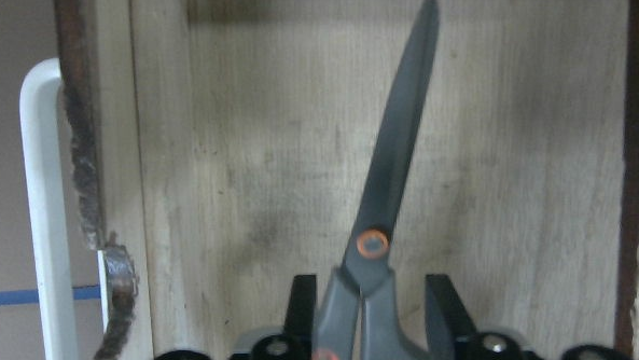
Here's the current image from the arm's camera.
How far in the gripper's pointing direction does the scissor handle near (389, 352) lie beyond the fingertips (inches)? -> 1.3 inches
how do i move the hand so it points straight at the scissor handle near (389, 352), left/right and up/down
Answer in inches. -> right 0.4 inches, down 0.8 inches
